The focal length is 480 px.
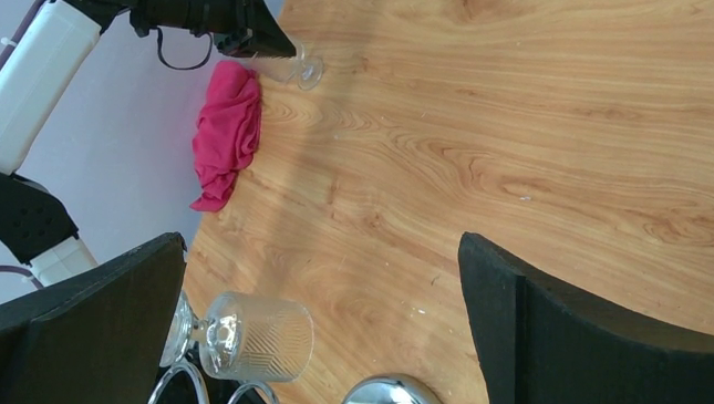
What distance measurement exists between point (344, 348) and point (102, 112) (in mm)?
558

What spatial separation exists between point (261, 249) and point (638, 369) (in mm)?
672

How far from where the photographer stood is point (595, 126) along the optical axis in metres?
0.410

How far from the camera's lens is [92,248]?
81.8cm

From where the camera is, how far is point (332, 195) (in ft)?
2.058

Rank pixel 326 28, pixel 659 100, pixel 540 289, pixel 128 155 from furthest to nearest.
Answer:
pixel 128 155 → pixel 326 28 → pixel 659 100 → pixel 540 289

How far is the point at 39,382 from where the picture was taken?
7.7cm

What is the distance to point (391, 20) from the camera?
24.80 inches

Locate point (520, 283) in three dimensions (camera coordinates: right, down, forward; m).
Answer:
(0.034, 0.017, 0.102)

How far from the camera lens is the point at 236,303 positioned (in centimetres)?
37.2

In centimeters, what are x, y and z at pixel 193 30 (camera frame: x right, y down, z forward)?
(-20.1, -21.1, 56.7)

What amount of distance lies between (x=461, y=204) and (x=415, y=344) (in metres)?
0.148

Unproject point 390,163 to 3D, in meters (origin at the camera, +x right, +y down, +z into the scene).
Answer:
(0.039, -0.047, 0.568)

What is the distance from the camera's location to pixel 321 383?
562 millimetres

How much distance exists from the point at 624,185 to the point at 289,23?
0.622 meters

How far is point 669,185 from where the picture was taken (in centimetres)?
36.2

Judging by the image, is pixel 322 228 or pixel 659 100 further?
pixel 322 228

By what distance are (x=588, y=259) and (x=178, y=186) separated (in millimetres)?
725

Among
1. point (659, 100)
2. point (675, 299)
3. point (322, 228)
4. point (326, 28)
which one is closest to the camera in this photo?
point (675, 299)

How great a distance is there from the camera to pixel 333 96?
67.6cm

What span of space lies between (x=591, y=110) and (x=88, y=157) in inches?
29.26

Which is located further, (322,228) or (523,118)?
(322,228)
